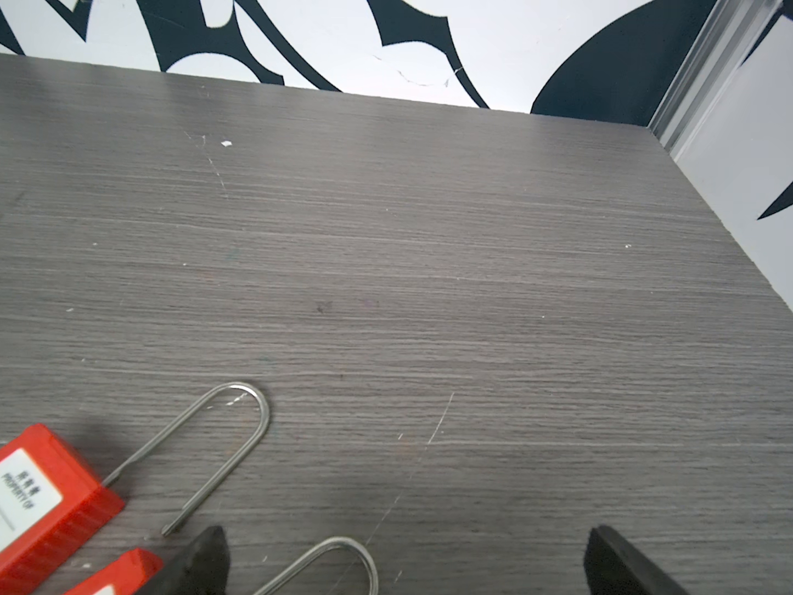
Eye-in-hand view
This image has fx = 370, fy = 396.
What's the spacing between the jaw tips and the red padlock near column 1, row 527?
13.1cm
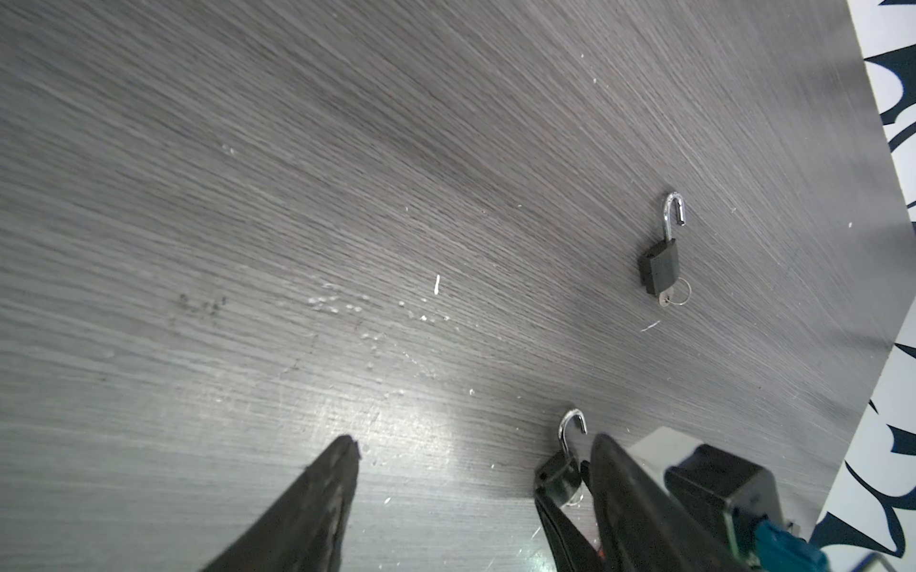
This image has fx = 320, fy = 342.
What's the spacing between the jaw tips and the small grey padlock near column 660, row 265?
20.1cm
